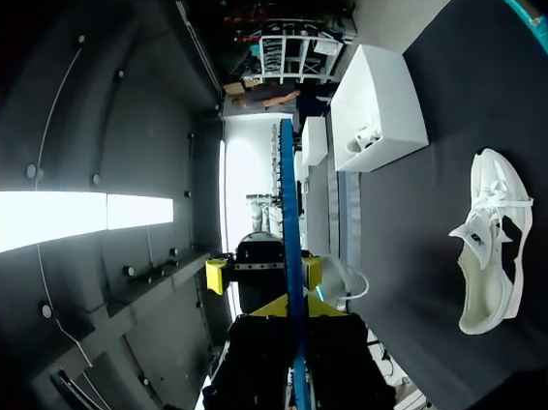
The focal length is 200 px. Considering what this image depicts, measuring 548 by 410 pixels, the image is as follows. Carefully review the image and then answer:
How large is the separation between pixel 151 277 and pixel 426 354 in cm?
345.0

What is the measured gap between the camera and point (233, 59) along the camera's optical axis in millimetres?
2710

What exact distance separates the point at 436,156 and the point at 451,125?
0.298 feet

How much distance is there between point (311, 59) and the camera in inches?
134.39

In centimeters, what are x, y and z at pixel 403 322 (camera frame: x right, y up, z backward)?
(38.7, -35.8, -45.0)

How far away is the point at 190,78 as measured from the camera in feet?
11.12

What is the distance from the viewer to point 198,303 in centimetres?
462.0

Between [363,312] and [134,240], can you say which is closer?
[363,312]

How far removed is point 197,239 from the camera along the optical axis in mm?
4887

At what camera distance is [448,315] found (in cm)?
27.1

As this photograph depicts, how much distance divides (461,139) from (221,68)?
17.097ft

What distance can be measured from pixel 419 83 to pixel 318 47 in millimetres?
3137

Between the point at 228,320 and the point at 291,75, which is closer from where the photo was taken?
the point at 291,75

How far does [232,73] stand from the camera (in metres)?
3.17

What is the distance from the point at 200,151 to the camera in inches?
192.47

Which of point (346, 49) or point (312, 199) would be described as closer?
point (312, 199)

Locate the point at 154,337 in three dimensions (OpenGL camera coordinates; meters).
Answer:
(-2.118, -2.141, -2.442)
